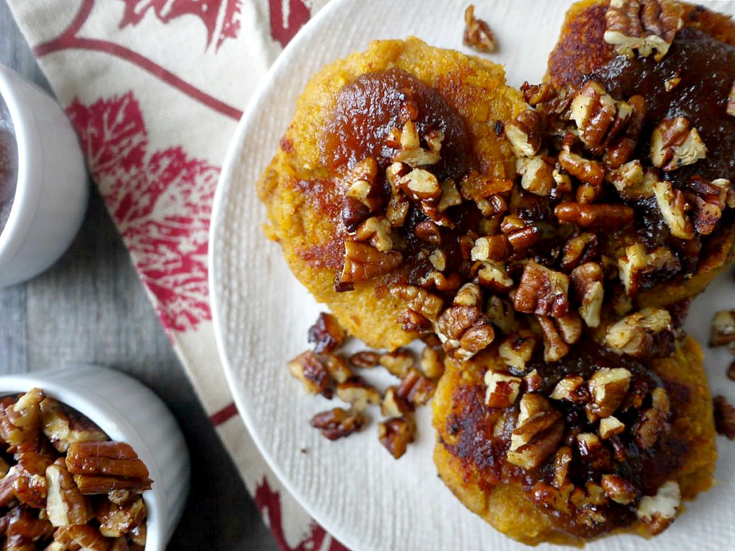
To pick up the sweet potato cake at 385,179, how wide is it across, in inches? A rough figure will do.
3 in
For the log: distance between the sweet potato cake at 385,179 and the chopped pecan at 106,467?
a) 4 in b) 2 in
a)
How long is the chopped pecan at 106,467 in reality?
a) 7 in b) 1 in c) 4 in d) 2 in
b)
